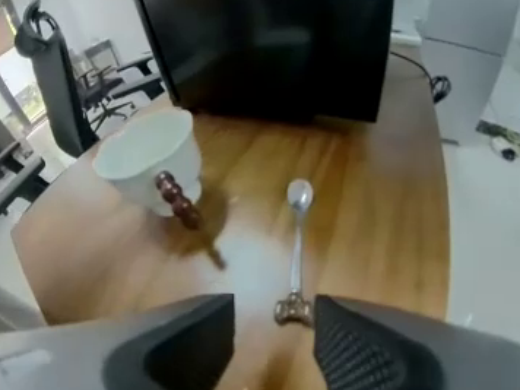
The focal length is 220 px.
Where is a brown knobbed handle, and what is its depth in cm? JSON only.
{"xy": [171, 190], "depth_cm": 15.5}
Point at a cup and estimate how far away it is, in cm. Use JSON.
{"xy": [152, 154], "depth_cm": 23.1}
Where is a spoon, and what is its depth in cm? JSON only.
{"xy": [294, 307], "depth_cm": 15.2}
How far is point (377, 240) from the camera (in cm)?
18.4
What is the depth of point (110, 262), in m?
0.201
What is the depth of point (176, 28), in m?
0.267
